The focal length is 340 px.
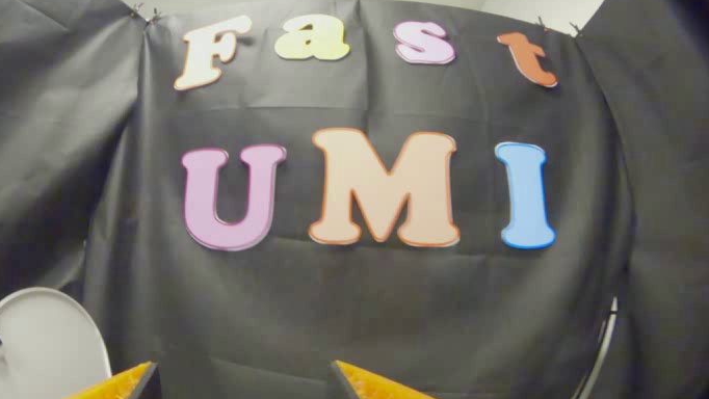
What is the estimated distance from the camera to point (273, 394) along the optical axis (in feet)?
2.10

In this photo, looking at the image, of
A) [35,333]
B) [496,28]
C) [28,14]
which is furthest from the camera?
[496,28]

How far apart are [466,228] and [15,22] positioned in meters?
1.51

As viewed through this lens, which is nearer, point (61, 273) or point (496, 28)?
point (61, 273)

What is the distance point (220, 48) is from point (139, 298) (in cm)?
100.6

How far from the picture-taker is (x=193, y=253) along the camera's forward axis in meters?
0.77

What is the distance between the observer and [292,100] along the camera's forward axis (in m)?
0.92

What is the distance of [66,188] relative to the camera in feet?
2.32

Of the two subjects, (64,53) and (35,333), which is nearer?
(35,333)

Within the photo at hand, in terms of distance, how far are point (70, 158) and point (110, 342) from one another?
2.133ft

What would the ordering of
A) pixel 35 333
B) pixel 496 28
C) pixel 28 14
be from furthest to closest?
1. pixel 496 28
2. pixel 28 14
3. pixel 35 333

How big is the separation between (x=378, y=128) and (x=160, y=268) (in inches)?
28.37

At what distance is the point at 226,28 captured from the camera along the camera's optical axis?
3.503 ft

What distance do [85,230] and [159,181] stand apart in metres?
0.31

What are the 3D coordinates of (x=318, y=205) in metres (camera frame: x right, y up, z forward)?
(-0.085, -0.016, 0.802)

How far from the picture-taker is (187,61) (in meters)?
1.02

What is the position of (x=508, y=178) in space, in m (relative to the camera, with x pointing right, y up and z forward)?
(0.411, 0.066, 0.804)

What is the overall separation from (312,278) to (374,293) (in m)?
0.15

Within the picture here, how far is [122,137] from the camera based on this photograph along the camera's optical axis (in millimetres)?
905

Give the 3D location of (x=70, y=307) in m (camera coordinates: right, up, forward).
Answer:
(-0.567, -0.259, 0.468)

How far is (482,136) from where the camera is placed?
0.85m

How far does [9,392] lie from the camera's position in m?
0.24
